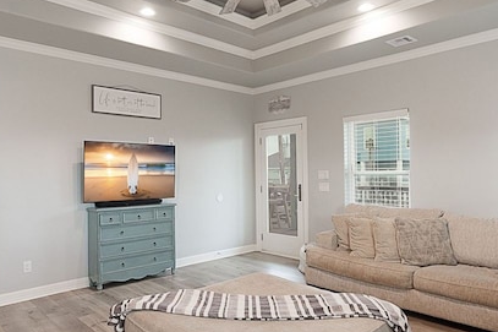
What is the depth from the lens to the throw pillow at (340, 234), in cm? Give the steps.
Edge pixels: (341, 214), (342, 248)
Physical size across the view ≈ 37.6 cm
Apparent size = sqrt((342 - 341)^2 + (248 - 214)^2) = 34 px
Focal length ≈ 390 px
Distance = focal length * physical size / apparent size = 390 * 37.6 / 34 = 431.3 cm
